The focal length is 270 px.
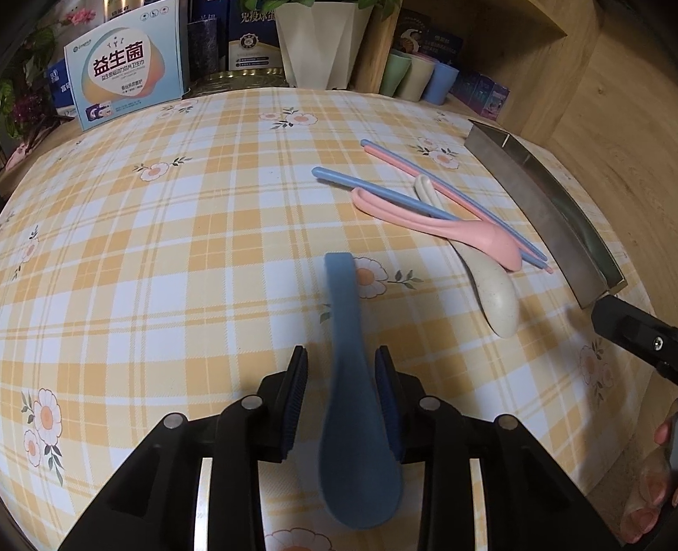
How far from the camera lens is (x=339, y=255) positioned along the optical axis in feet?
0.554

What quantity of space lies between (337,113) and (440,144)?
141 millimetres

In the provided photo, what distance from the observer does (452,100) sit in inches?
22.72

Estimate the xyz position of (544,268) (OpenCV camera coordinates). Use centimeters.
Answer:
(20.0, -0.8, 20.4)

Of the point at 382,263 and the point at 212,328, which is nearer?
the point at 212,328

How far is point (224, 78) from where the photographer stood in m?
0.444

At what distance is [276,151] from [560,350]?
306 millimetres

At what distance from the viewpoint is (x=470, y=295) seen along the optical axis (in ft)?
0.556

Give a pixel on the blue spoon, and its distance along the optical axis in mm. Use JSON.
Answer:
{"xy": [350, 399], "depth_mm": 121}

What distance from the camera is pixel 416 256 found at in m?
0.181

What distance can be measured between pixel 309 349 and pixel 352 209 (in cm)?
11.1

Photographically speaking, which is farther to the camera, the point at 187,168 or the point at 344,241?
the point at 187,168

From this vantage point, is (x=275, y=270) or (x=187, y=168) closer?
(x=275, y=270)

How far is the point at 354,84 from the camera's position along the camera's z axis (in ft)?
1.428

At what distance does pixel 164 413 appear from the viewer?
9.9 cm

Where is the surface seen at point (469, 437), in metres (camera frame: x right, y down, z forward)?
(0.039, 0.048, 0.062)

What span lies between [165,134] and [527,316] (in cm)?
41.1

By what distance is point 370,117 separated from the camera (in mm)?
309
